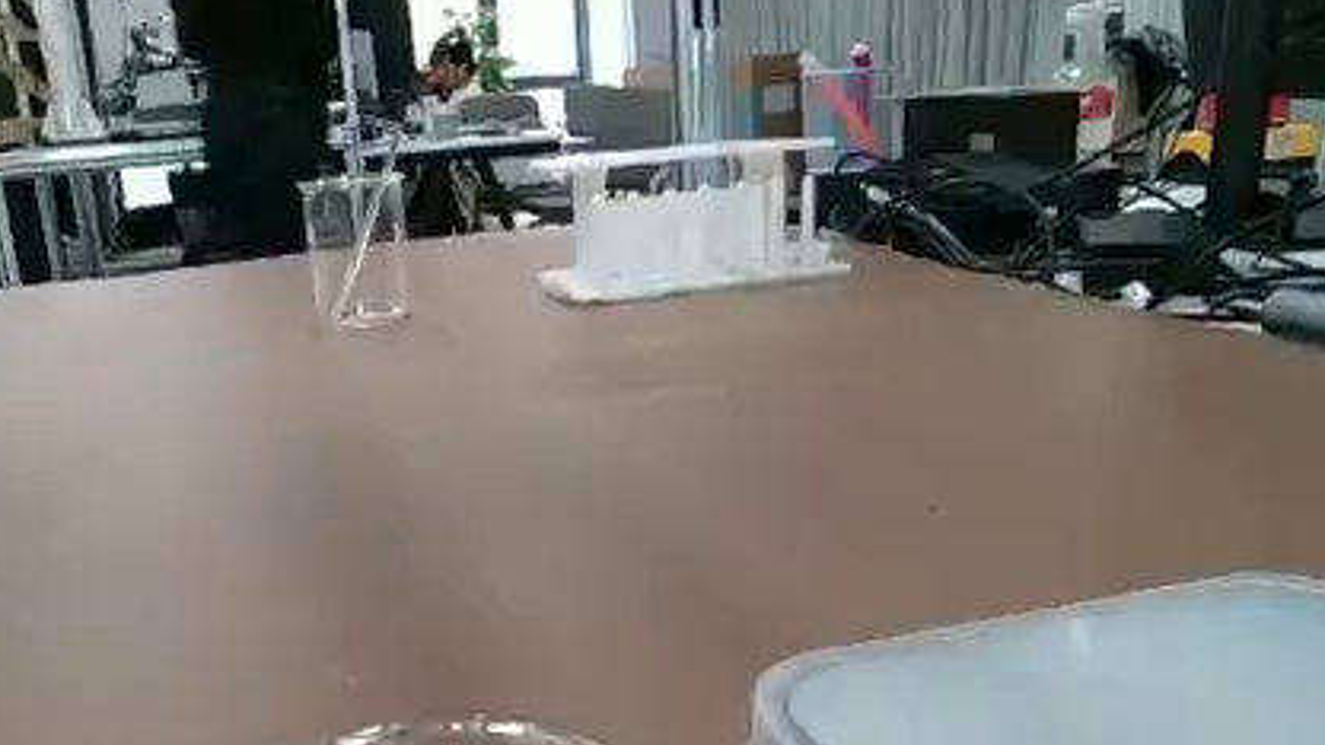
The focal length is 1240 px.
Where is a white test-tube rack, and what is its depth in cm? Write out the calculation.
Location: (702, 230)
Edge pixels: (573, 227), (814, 207)
Size in pixels = √((814 − 573)² + (227 − 207)²) = 242 px
True size ≈ 18.7 cm
Depth = focal length × true size ÷ size in pixels = 1240 × 18.7 ÷ 242 = 95.8 cm
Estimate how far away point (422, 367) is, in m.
0.725
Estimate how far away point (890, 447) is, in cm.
51.3
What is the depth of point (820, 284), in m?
0.895
